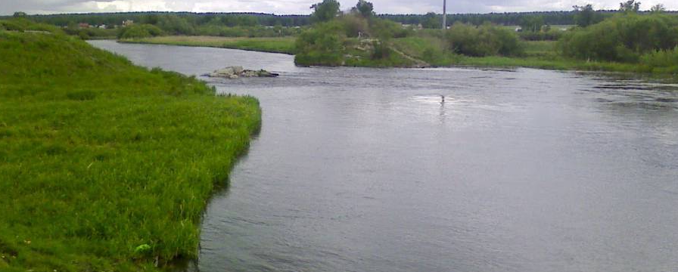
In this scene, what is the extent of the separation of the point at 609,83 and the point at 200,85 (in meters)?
31.9

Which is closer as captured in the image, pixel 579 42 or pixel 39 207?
pixel 39 207

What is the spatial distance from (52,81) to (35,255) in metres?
19.5

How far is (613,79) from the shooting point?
53.8 meters

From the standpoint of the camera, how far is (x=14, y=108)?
67.3 feet

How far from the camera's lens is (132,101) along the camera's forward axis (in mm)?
24139

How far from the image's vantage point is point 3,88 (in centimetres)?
2421

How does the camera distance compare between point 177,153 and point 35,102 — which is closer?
point 177,153

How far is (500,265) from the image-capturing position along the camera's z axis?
36.3ft

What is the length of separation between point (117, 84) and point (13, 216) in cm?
1914

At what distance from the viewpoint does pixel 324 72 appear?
59.8 metres

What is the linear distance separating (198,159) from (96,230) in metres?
5.90

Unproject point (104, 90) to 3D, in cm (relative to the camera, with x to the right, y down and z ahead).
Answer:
(-919, -180, 2635)

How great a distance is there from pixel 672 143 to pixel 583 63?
167 feet

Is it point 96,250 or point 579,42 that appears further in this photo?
point 579,42

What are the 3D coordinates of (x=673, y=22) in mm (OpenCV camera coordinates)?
(34668, -11819, 68863)

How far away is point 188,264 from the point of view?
10.3 metres

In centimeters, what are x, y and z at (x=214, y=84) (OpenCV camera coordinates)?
(-763, -318, 4105)

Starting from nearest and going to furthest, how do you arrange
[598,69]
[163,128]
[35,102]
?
[163,128] → [35,102] → [598,69]

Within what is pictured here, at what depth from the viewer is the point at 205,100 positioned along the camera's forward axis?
86.2ft

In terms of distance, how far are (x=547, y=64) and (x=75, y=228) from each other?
224ft

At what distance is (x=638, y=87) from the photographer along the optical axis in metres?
45.8

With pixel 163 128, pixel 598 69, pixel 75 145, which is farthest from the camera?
pixel 598 69
